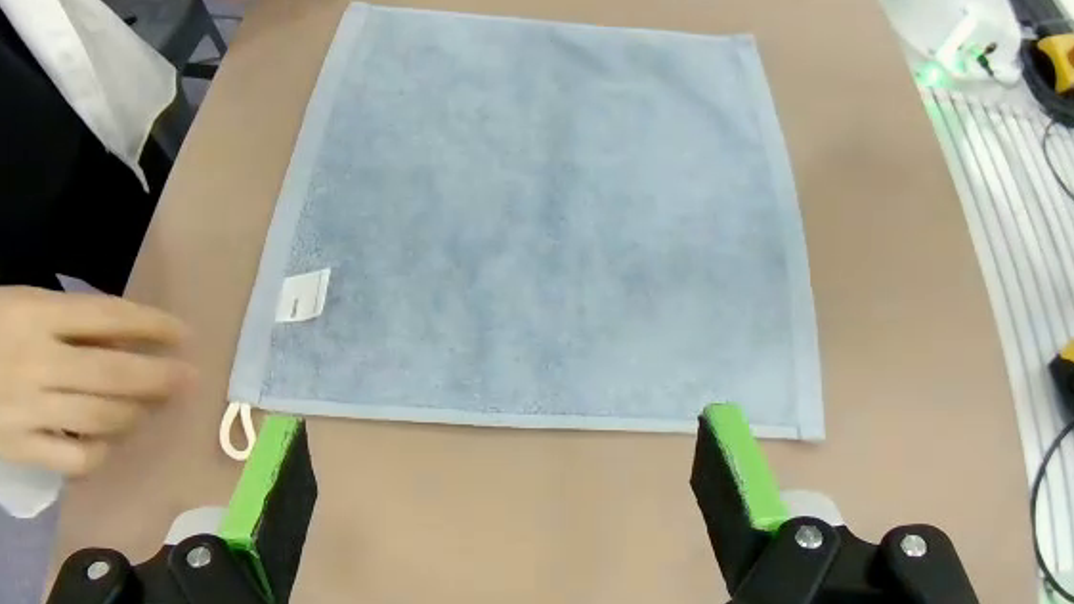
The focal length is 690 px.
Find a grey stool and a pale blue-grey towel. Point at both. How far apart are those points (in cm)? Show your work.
Grey stool: pixel (171, 16), depth ≈ 122.6 cm
Pale blue-grey towel: pixel (545, 207), depth ≈ 44.5 cm
Gap across the image ≈ 80.7 cm
Depth gap = 122.6 − 44.5 = 78.1 cm
Straight-line distance = √(gap across the image² + depth gap²) = √(80.7² + 78.1²) = 112.3 cm
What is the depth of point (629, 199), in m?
0.452
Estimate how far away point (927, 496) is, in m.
0.346
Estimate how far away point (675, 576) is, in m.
0.323
